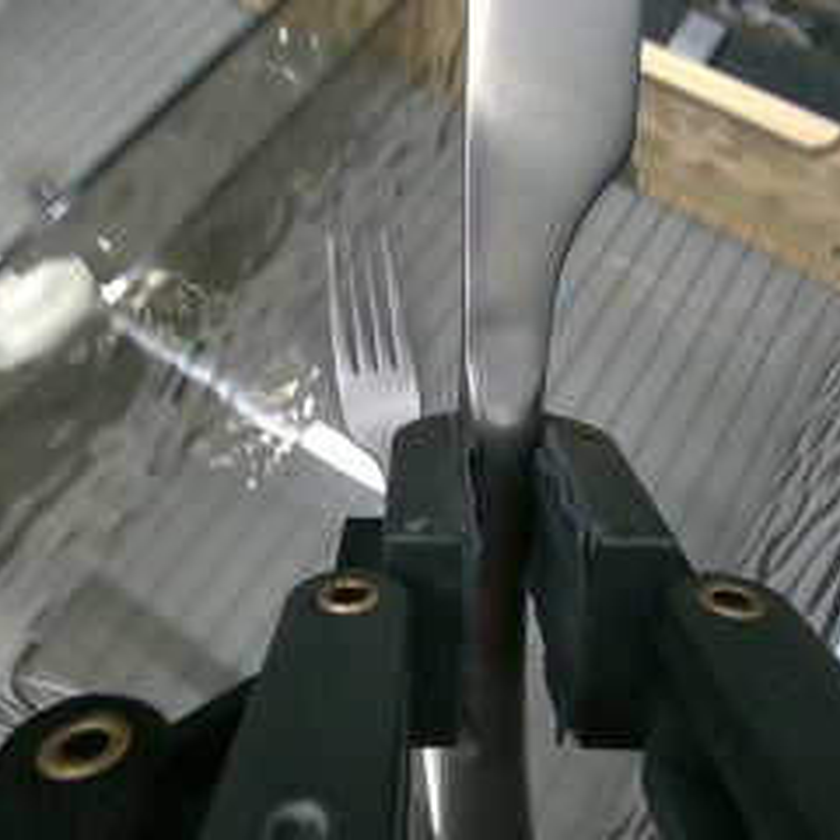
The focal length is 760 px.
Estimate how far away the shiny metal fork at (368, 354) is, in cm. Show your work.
Real size ≈ 2.2 cm
Endpoints: (336, 360), (409, 348)
Size in pixels = √((409 - 336)² + (360 - 348)²) = 74 px
Distance = focal length · real size / size in pixels = 760 · 2.2 / 74 = 22.6 cm
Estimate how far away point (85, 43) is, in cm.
28.3
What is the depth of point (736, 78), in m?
0.228
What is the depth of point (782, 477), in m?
0.217
